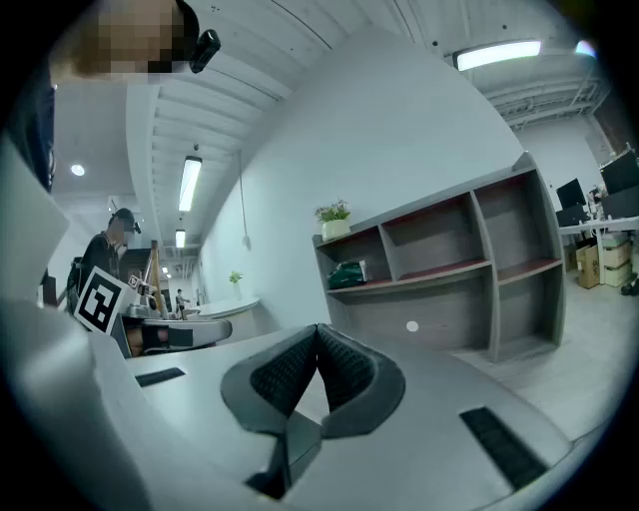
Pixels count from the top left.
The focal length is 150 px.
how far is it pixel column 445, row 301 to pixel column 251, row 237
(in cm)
about 150.3 centimetres
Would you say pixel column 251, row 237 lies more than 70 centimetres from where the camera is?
yes
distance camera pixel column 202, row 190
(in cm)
about 205.2 centimetres
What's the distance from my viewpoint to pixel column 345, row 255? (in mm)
about 737 millimetres
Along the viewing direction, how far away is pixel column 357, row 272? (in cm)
about 60.0 centimetres
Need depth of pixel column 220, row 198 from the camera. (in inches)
about 82.4 inches
